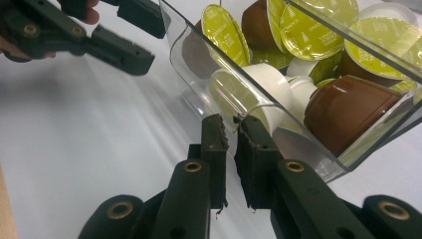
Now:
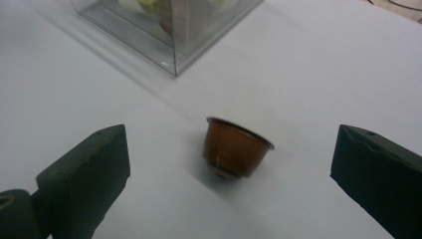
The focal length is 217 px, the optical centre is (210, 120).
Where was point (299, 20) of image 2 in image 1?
out of view
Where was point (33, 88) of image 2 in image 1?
[172, 154]
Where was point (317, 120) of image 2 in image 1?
out of view
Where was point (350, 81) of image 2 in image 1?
out of view
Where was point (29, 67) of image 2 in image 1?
[170, 126]
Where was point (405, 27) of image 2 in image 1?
out of view
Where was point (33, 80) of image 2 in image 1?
[173, 143]
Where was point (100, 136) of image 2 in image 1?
on the gripper
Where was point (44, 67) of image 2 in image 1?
[183, 129]
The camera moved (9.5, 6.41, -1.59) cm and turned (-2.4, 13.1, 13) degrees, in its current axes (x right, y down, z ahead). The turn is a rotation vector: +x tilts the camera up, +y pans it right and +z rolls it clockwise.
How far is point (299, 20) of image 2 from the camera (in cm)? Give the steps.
Match in image 1: out of view, so can't triangulate
Depth by eye ≈ 28.2 cm
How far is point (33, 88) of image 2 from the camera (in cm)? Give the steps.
Match in image 1: (172, 154)
Lens distortion: small
Corrected for the turn = (172, 154) rotated by (2.4, -13.1, -13) degrees = (127, 161)
Parallax in x = 127 - 33 = 94 px
Pixels from centre = 127 - 210 = -83 px
Depth = (focal length × move right - pixels from centre × move ahead) / parallax = (217 × 9.5 - (-83) × (-1.59)) / 94 = (2061.5 - 131.97) / 94 = 1929.53 / 94 = 20.5 cm
